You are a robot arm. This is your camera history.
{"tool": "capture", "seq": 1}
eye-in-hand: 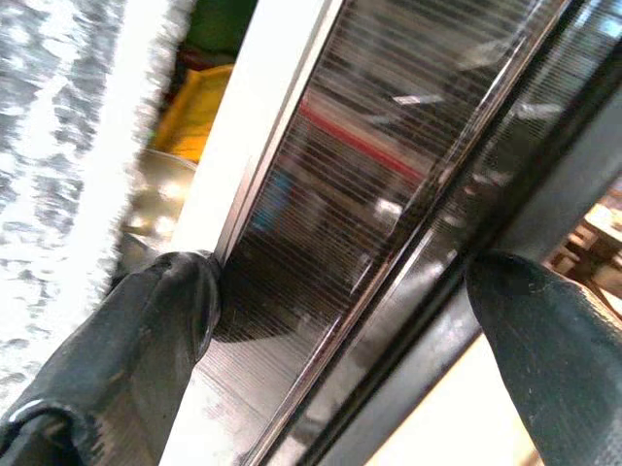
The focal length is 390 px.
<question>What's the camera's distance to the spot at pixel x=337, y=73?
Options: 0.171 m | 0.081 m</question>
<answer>0.081 m</answer>
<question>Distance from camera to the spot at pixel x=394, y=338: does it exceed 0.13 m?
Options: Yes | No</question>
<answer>No</answer>
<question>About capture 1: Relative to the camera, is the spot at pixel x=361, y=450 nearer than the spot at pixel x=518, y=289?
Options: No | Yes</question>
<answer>No</answer>
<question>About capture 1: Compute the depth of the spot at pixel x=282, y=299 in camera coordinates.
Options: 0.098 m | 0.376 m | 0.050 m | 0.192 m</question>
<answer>0.098 m</answer>
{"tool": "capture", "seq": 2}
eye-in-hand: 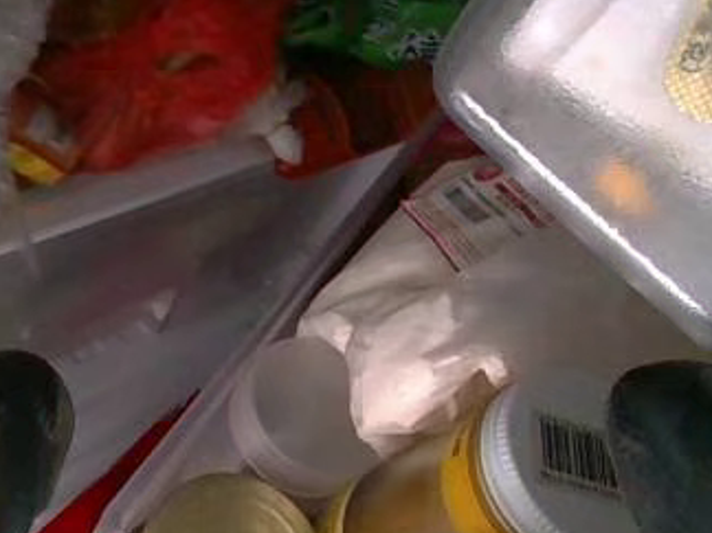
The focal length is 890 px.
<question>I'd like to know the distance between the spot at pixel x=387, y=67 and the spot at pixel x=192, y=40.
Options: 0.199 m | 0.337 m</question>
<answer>0.199 m</answer>
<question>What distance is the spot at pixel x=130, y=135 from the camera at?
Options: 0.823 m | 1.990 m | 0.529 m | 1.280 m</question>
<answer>0.529 m</answer>
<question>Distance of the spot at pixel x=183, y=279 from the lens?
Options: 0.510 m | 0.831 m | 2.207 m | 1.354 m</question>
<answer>0.831 m</answer>
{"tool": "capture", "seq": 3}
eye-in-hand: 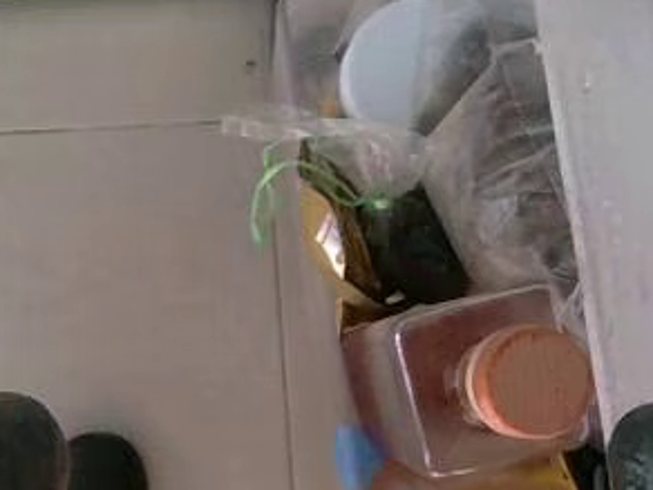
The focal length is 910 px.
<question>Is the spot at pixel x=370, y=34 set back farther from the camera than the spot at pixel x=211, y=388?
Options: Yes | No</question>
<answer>No</answer>
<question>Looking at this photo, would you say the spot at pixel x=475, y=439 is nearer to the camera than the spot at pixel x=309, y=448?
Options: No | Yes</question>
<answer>Yes</answer>
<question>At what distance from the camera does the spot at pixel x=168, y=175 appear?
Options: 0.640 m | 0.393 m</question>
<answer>0.640 m</answer>
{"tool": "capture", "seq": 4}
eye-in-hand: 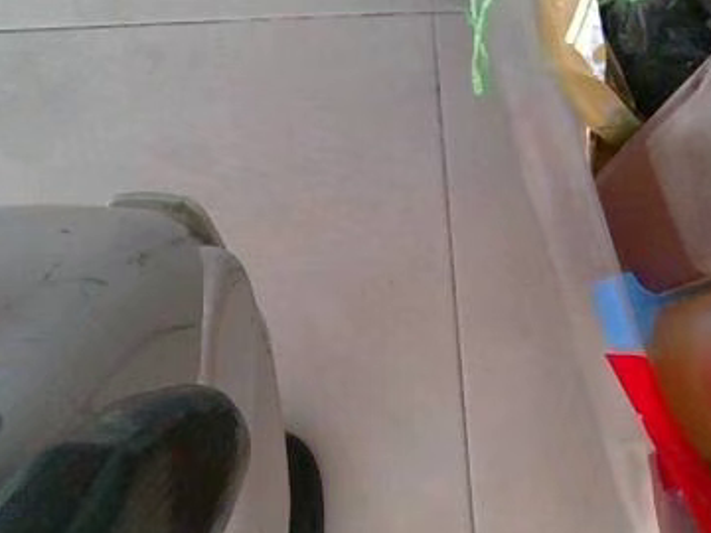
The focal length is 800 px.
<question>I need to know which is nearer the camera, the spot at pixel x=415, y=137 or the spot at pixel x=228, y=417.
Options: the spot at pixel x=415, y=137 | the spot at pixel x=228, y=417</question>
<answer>the spot at pixel x=228, y=417</answer>
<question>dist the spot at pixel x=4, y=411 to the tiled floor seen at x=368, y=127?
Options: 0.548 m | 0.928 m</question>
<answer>0.548 m</answer>
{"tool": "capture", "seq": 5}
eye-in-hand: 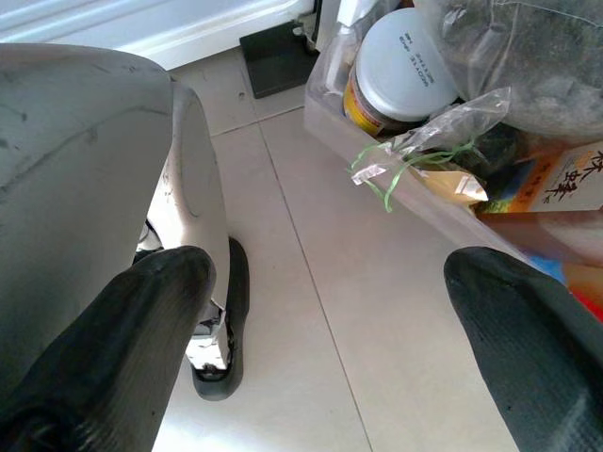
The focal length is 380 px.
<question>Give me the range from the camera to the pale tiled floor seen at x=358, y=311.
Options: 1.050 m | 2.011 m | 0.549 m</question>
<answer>0.549 m</answer>
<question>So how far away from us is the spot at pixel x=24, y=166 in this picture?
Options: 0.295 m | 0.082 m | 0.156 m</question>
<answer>0.082 m</answer>
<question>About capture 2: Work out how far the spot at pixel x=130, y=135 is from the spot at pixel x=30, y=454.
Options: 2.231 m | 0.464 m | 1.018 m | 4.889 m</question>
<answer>0.464 m</answer>
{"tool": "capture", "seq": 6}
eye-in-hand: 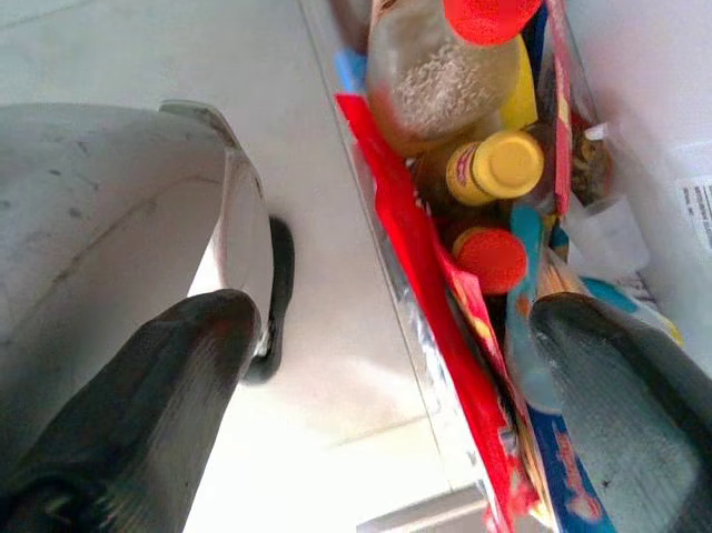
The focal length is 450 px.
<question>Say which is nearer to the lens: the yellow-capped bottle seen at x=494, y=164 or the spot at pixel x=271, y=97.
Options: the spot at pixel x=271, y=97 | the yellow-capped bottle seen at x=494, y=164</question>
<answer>the yellow-capped bottle seen at x=494, y=164</answer>
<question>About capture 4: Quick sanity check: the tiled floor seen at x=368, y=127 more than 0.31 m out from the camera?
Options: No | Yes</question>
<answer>Yes</answer>
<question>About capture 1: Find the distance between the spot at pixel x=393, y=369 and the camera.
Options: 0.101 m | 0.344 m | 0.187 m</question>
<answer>0.101 m</answer>
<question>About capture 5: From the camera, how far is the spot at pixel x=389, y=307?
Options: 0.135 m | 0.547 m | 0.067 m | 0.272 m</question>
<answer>0.547 m</answer>
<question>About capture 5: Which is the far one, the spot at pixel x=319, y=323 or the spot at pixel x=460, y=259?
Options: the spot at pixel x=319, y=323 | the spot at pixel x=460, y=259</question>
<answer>the spot at pixel x=319, y=323</answer>
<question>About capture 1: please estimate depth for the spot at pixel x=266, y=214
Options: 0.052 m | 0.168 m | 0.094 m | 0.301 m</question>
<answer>0.094 m</answer>
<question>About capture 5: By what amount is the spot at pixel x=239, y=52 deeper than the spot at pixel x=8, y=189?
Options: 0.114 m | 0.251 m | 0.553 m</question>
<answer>0.553 m</answer>
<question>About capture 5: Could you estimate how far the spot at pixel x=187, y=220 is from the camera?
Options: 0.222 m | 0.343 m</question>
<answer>0.222 m</answer>
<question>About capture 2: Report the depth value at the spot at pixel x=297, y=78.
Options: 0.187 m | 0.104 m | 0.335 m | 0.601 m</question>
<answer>0.601 m</answer>
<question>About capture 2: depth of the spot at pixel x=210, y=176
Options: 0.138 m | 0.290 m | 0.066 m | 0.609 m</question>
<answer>0.609 m</answer>
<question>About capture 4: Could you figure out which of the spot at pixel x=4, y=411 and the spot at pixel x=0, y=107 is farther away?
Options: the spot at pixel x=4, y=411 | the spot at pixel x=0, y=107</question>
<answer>the spot at pixel x=0, y=107</answer>
